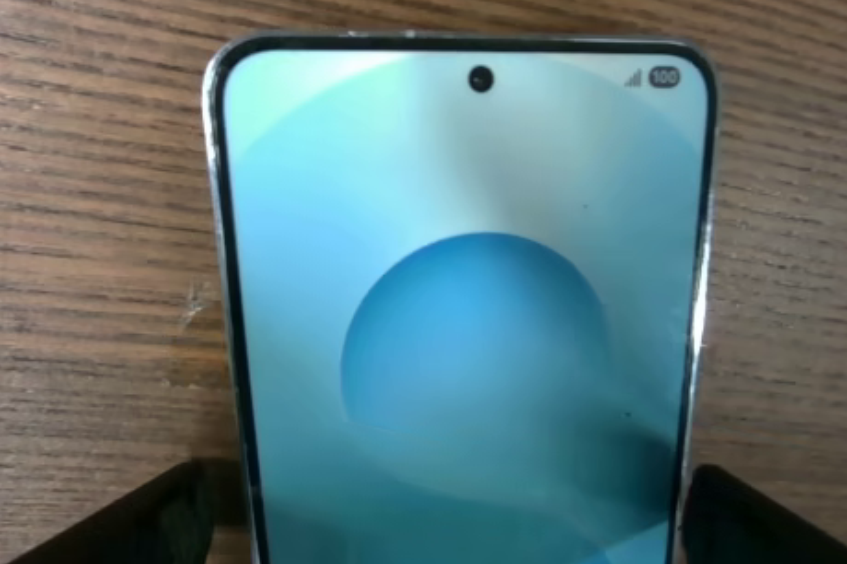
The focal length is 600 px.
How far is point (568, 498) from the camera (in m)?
0.091
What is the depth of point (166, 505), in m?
0.080
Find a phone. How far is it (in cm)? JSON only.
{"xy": [463, 174], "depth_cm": 7.7}
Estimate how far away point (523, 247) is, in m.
0.081
